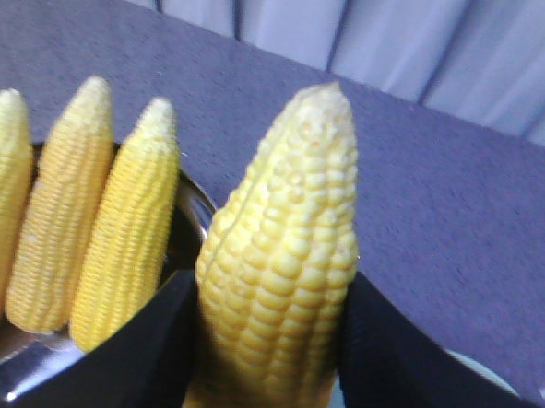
<question>camera distance: the surface at (x=313, y=189) less than the surface at (x=153, y=171)? (yes/no)</question>
<answer>Yes.</answer>
<question>camera distance: the surface at (x=167, y=400) less than the surface at (x=440, y=21)? (yes/no)</question>
<answer>Yes.</answer>
<question>camera distance: the surface at (x=151, y=377) less than the surface at (x=197, y=167)? (yes/no)</question>
<answer>Yes.</answer>
<question>What's the 3D distance the surface at (x=167, y=400) to the surface at (x=153, y=171), in mm?</question>
<answer>About 218 millimetres.</answer>
<question>Along the viewing direction, how far away is the surface at (x=453, y=188), in mm?</question>
<answer>About 512 millimetres.</answer>
<question>how far between the surface at (x=197, y=167) and the surface at (x=453, y=188)
[mm]</question>
<answer>About 282 millimetres.</answer>
<question>Distance between the surface at (x=440, y=21) and the surface at (x=151, y=377) please
[mm]</question>
<answer>About 496 millimetres.</answer>
